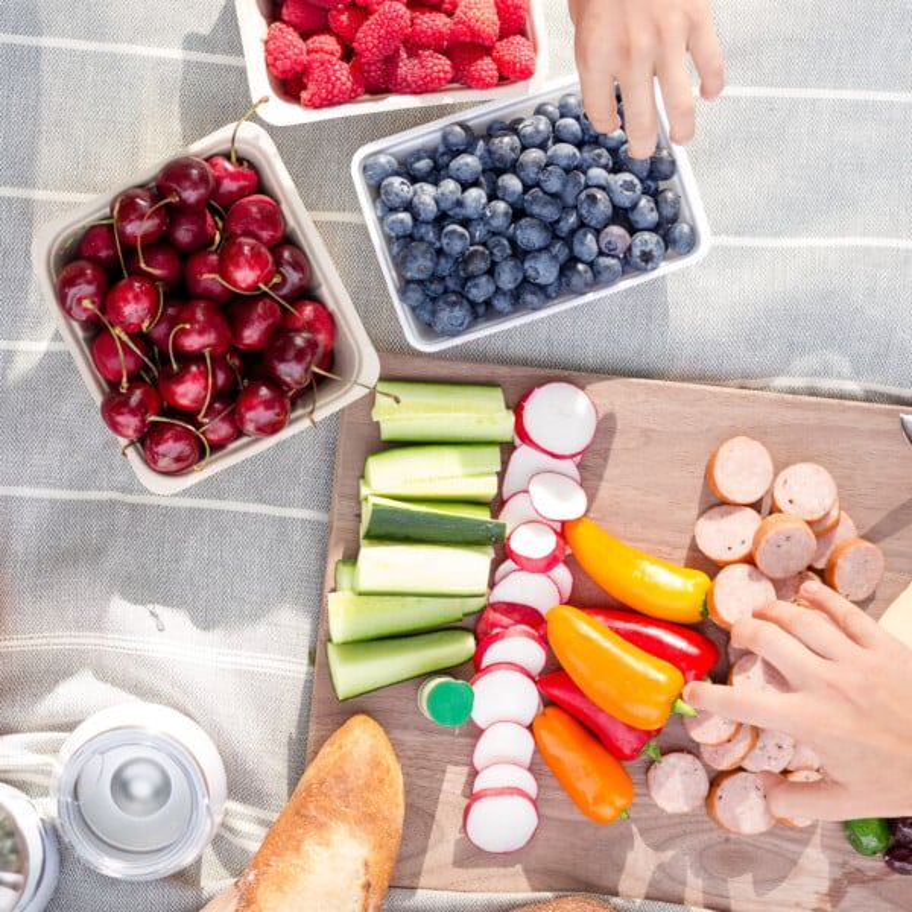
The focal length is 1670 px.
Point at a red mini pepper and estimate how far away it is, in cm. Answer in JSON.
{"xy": [661, 640], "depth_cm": 75.9}
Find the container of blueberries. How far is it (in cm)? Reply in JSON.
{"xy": [522, 215], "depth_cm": 71.4}
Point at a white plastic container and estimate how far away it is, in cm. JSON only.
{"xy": [321, 289], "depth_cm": 69.8}
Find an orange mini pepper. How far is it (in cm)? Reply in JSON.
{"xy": [637, 575], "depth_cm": 75.5}
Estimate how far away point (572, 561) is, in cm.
77.4
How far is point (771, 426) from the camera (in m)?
0.770
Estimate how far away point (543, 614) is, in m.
0.765
